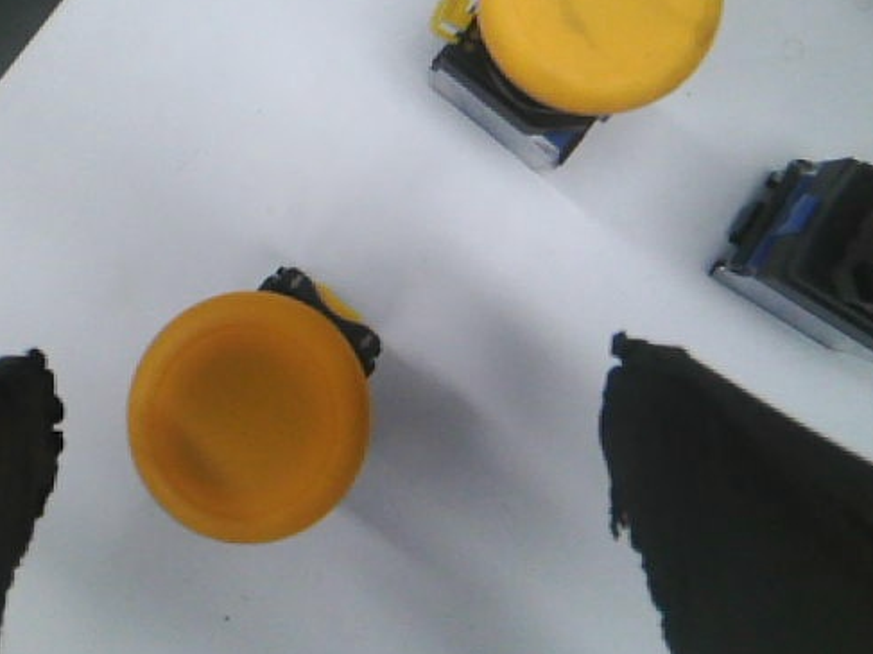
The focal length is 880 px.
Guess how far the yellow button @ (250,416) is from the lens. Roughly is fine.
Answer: around 14 cm
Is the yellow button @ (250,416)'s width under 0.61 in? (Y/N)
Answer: N
